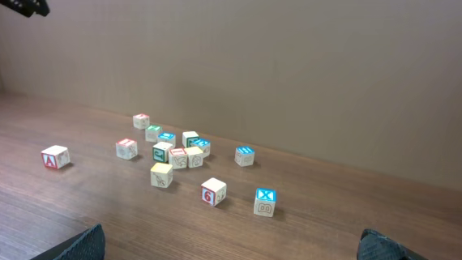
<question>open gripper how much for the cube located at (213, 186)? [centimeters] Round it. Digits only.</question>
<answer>4</answer>
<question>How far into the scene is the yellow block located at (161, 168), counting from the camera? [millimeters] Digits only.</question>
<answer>447</answer>
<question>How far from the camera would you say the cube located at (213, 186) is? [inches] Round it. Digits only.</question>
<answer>16</answer>
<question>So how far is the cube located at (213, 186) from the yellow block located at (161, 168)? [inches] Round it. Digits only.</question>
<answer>4</answer>
